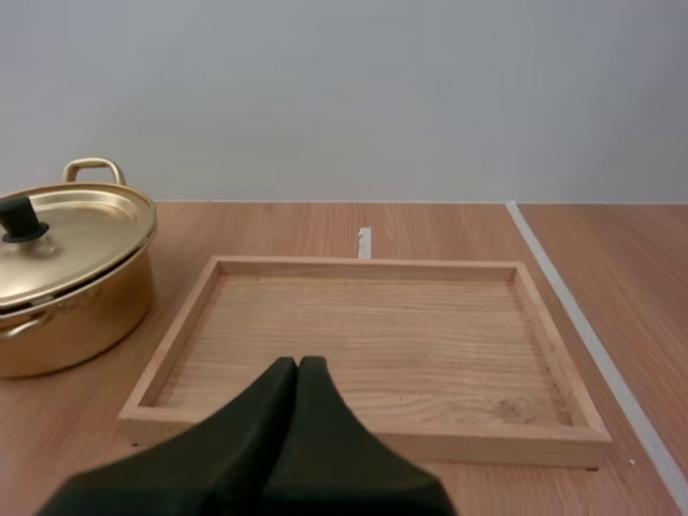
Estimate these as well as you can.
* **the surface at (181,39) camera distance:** 38.9 centimeters
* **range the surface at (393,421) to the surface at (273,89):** 33.5 centimeters
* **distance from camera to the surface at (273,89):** 41.2 centimeters
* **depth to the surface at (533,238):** 40.9 centimeters
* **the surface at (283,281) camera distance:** 34.6 centimeters
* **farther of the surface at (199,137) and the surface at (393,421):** the surface at (199,137)
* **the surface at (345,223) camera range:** 44.4 centimeters
